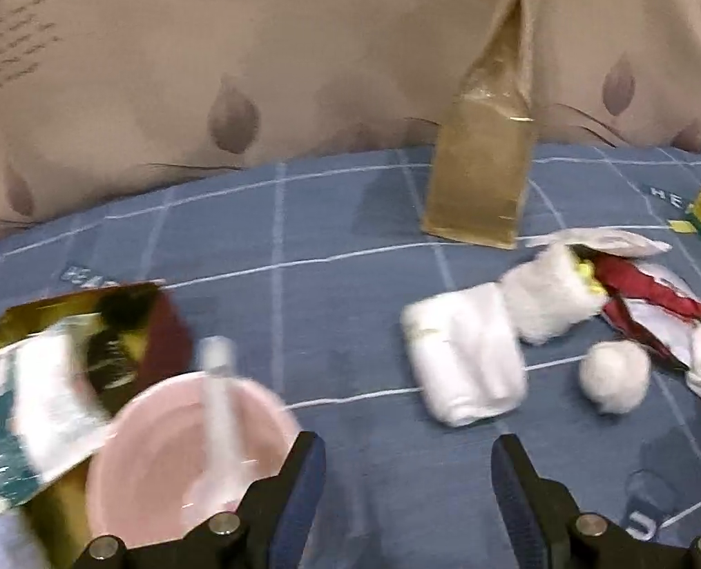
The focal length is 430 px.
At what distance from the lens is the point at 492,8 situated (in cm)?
33.3

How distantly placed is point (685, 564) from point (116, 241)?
1.502 feet

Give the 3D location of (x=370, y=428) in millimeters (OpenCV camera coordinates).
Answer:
(10, 80, 226)

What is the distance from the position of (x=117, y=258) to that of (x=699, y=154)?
74.3cm

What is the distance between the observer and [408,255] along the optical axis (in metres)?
0.325

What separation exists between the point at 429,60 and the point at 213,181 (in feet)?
0.834

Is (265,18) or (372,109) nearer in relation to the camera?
(265,18)

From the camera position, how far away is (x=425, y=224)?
338 mm

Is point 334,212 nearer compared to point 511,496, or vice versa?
point 511,496

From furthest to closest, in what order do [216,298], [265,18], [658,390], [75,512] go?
[265,18] > [216,298] > [658,390] > [75,512]

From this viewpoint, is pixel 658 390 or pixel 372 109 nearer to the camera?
pixel 658 390

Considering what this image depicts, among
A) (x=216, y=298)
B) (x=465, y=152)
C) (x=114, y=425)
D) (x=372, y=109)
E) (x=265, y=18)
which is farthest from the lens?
(x=372, y=109)

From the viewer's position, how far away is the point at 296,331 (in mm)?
281

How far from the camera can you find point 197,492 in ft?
0.599

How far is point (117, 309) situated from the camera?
0.894 feet

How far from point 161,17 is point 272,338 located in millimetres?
316

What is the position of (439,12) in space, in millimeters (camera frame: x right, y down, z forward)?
(75, -264, 341)

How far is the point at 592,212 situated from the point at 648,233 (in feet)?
0.199

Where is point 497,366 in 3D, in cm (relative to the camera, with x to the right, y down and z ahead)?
(7.8, 4.3, 21.4)

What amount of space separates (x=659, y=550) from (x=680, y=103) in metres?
0.586

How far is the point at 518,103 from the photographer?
240 millimetres

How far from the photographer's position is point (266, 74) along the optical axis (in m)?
0.380

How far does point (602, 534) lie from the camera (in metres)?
0.060
